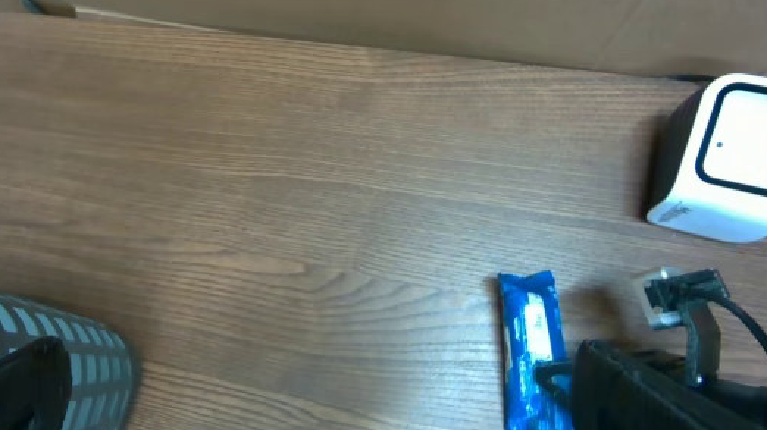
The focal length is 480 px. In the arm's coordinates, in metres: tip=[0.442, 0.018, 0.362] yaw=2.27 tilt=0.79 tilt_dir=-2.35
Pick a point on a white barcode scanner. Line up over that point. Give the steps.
White barcode scanner: at (719, 159)
Going straight down, the gripper lands at: (350, 360)
Gap right in the image ≈ 0.308 m
Gap up in the image ≈ 0.159 m
Image right, in the arm's axes = (cos(yaw), sin(yaw)) = (cos(2.27), sin(2.27)) = (-0.644, 0.765)
Image up, in the arm's axes = (-sin(yaw), cos(yaw)) = (-0.765, -0.644)
Move = gap right × image right + gap up × image up = 0.308 × (-0.644, 0.765) + 0.159 × (-0.765, -0.644) = (-0.320, 0.133) m
Goal = tip + move = (0.442, 0.018) + (-0.320, 0.133) = (0.122, 0.151) m
Length of the move = √((-0.320)² + 0.133²) = 0.347 m
Lined up before the move (within 0.02 m)? 0.347 ≥ 0.02, so no
